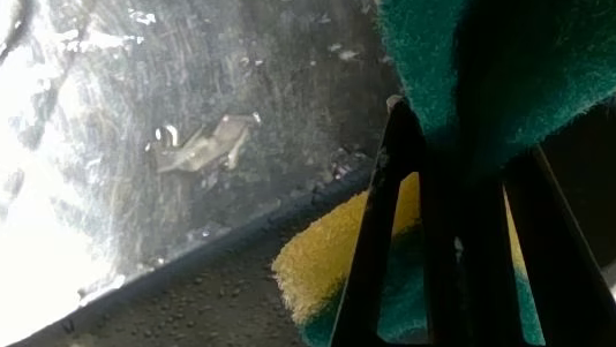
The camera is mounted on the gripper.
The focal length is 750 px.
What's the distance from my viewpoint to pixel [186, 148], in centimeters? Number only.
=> 47.3
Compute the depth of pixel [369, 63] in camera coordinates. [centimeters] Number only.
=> 52.8
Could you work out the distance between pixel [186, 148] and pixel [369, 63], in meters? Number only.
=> 0.144
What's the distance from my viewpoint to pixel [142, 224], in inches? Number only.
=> 18.5
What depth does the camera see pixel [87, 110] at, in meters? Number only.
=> 0.440
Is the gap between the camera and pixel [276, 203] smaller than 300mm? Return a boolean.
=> False
